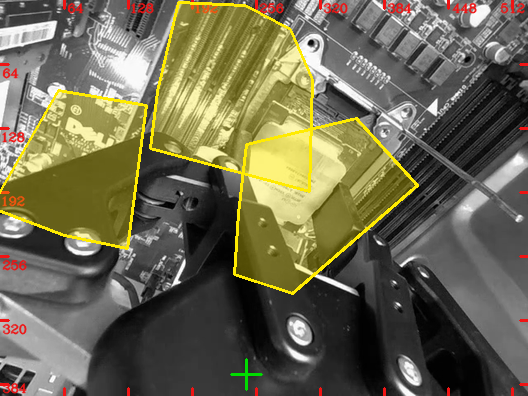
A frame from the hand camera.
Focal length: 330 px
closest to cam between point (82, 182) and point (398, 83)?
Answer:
Comparing point (82, 182) and point (398, 83), the smaller distance from the camera belongs to point (82, 182).
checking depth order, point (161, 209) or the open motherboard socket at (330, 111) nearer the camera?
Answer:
Point (161, 209) and the open motherboard socket at (330, 111) differ in depth, and the closer of them is point (161, 209).
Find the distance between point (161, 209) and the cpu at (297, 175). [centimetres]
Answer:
A string stretched from point (161, 209) to the cpu at (297, 175) would measure 6.7 cm.
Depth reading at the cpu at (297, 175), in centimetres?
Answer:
Looking through the camera, the cpu at (297, 175) is about 15.0 cm away.
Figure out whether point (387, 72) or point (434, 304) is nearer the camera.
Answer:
Of point (434, 304) and point (387, 72), the camera is closer to point (434, 304).
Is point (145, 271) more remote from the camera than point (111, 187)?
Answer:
yes
